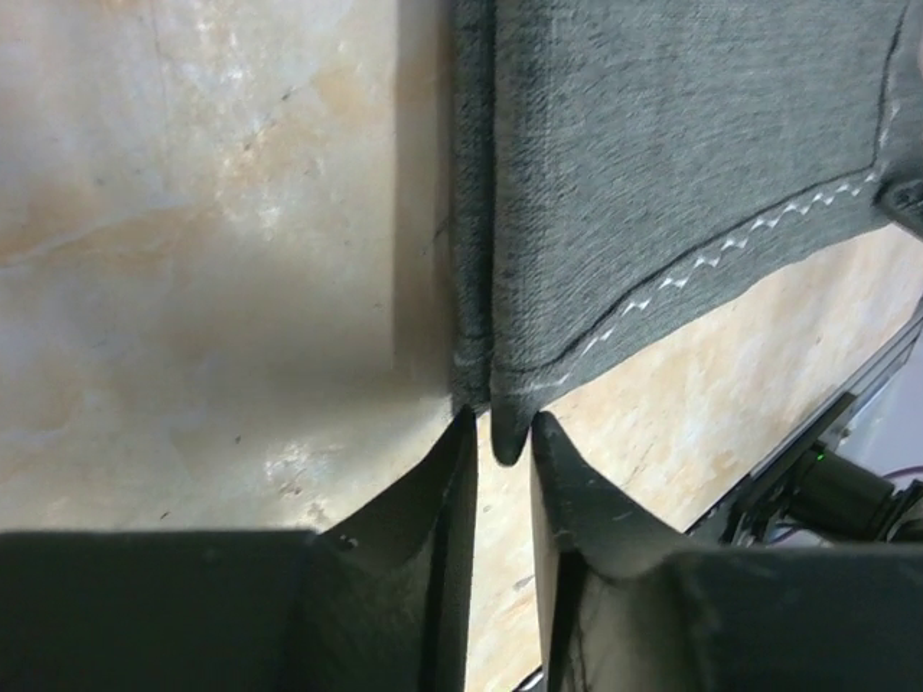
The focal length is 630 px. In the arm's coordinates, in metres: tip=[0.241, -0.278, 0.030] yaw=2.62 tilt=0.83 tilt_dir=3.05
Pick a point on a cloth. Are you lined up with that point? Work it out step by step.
Cloth: pixel (704, 130)
Spot straight below the gripper: (504, 427)
Error right in the picture ≈ 0.083 m
Error up in the picture ≈ 0.056 m
Picture right, in the arm's axes = (cos(yaw), sin(yaw)) = (cos(2.62), sin(2.62)) = (-0.867, 0.498)
Picture up, in the arm's axes = (-sin(yaw), cos(yaw)) = (-0.498, -0.867)
Move = error right * picture right + error up * picture up = 0.083 * (-0.867, 0.498) + 0.056 * (-0.498, -0.867) = (-0.100, -0.007) m
Goal = tip + move = (0.241, -0.278) + (-0.100, -0.007) = (0.141, -0.285) m
Length of the move = sqrt((-0.100)^2 + (-0.007)^2) = 0.100 m
Lined up (within 0.02 m)? 0.100 >= 0.02, so no
